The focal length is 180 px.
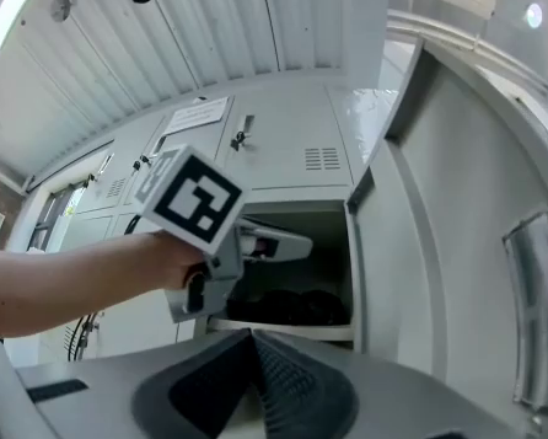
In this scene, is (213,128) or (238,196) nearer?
(238,196)

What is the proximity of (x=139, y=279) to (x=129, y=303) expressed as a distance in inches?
9.35

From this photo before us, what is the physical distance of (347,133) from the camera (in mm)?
407

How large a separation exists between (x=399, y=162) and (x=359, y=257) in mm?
154

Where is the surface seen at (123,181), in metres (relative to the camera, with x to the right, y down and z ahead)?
(-0.453, -0.126, 0.457)

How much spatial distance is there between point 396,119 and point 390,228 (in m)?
0.113

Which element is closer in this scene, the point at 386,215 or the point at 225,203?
the point at 225,203

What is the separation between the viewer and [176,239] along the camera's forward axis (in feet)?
0.523

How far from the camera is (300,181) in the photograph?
0.356m

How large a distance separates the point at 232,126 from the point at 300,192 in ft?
0.956

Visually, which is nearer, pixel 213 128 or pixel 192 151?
pixel 192 151

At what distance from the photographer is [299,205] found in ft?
1.136

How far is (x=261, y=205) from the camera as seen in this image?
35.2cm

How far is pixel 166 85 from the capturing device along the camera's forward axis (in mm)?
1366

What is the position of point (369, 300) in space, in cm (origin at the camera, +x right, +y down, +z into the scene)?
(13.7, 11.1, 23.6)

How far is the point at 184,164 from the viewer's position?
4.95 inches

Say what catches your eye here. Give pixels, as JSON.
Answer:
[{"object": "dark umbrella", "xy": [291, 306]}]

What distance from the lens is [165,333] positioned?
246mm
